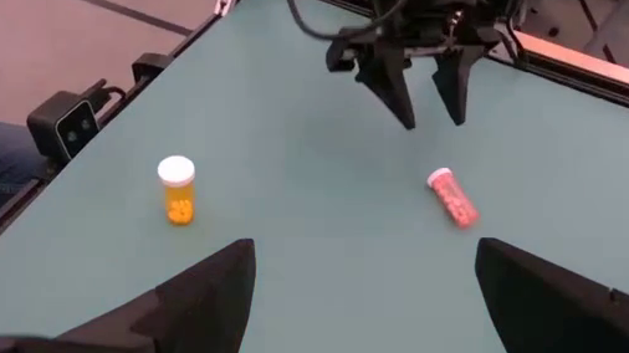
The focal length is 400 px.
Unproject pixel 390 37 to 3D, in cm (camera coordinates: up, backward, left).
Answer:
(12.7, -36.7, -7.0)

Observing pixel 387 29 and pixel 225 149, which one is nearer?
pixel 387 29

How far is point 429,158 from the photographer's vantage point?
0.460 m

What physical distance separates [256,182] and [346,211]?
9.1 centimetres

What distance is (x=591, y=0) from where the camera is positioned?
353.3 cm

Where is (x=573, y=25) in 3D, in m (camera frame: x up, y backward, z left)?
(1.187, -3.089, -2.038)

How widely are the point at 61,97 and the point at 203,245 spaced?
0.182m

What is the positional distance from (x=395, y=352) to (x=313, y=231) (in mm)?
122

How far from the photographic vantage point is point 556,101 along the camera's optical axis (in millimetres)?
602

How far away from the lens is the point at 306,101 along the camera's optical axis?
48.7 cm

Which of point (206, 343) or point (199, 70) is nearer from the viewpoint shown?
point (206, 343)

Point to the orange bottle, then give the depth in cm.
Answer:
[177, 192], 31.3 cm

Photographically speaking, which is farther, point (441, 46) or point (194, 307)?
point (441, 46)

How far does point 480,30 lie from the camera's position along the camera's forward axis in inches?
15.57

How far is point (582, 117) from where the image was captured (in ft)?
1.926

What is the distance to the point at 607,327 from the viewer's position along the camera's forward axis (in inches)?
2.38

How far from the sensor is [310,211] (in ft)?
1.239

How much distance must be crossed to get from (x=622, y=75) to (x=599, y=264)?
1.586 ft
